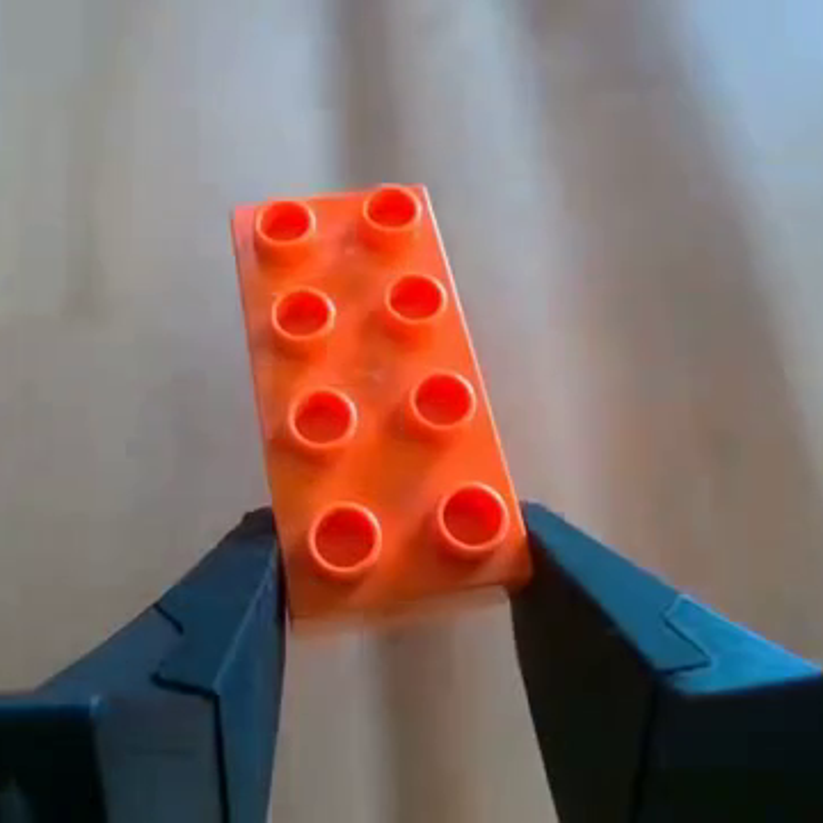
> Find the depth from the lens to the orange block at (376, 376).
10.3 cm
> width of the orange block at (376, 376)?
3.1 cm
